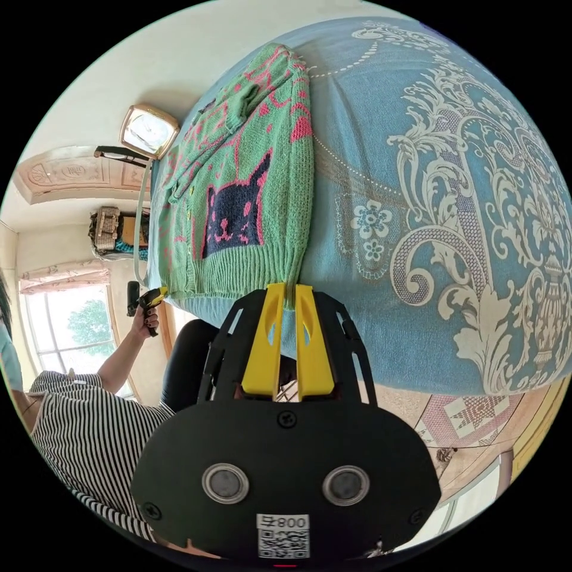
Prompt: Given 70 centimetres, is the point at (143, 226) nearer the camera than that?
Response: no

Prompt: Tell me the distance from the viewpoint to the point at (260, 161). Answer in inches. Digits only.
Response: 7.1

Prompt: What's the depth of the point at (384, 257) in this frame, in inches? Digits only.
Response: 4.8

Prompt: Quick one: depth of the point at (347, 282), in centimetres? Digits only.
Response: 14.1

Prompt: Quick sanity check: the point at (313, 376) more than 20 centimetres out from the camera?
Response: no

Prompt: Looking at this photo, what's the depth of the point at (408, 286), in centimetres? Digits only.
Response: 11.0

